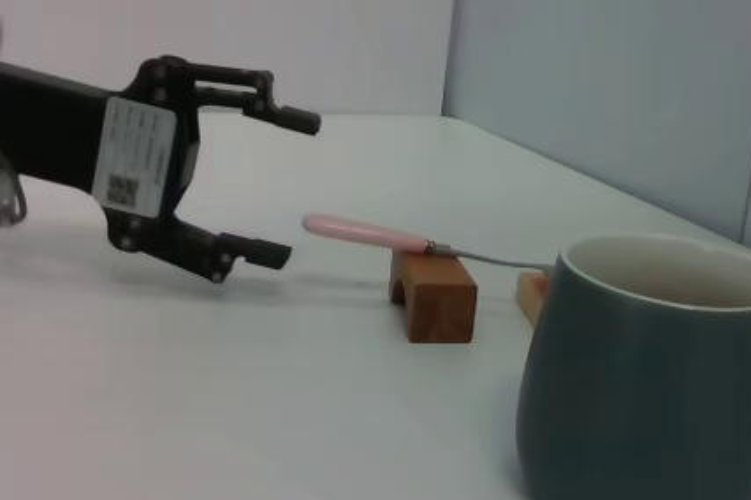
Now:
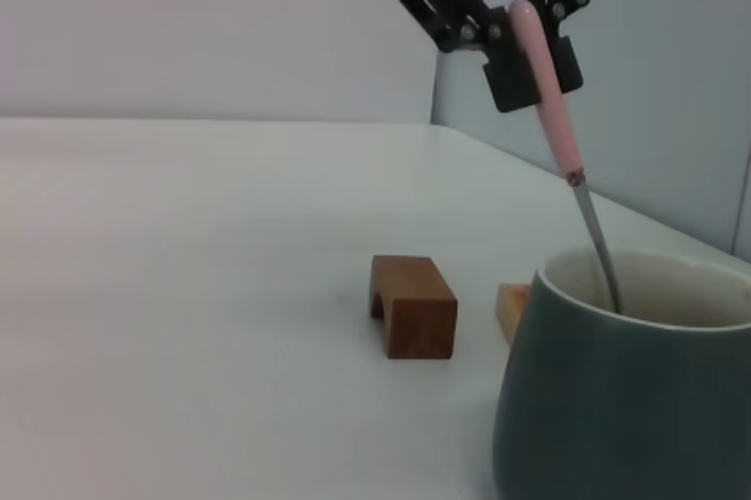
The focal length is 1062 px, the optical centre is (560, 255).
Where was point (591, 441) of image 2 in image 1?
[613, 416]
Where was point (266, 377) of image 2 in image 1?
[293, 358]
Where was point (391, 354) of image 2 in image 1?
[413, 338]
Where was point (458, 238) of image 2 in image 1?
[473, 227]
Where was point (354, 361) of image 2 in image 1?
[377, 344]
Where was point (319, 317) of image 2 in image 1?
[341, 302]
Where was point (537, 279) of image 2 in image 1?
[560, 261]
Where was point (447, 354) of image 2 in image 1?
[467, 338]
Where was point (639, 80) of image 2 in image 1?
[650, 72]
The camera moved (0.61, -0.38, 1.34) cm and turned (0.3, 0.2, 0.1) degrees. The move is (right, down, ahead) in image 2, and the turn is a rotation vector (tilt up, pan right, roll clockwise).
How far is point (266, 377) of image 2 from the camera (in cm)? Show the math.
Match in image 1: (293, 358)
Lens distortion: small
Without the rotation = (293, 358) rotated by (-0.3, -0.2, -0.1) degrees = (289, 364)
Disparity in x = 289 - 266 = 23 px
Pixels from centre = 289 - 560 = -271 px
Depth = (focal length * move right - pixels from centre * move ahead) / disparity = (1062 * 0.61 - (-271) * 1.34) / 23 = (647.82 - (-363.14)) / 23 = 1010.96 / 23 = 44.0 cm
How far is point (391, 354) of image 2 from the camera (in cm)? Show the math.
Match in image 1: (413, 338)
Lens distortion: small
Without the rotation = (413, 338) rotated by (-0.3, -0.2, -0.1) degrees = (409, 344)
Disparity in x = 409 - 391 = 18 px
Pixels from centre = 409 - 560 = -151 px
Depth = (focal length * move right - pixels from centre * move ahead) / disparity = (1062 * 0.61 - (-151) * 1.34) / 18 = (647.82 - (-202.34)) / 18 = 850.16 / 18 = 47.2 cm
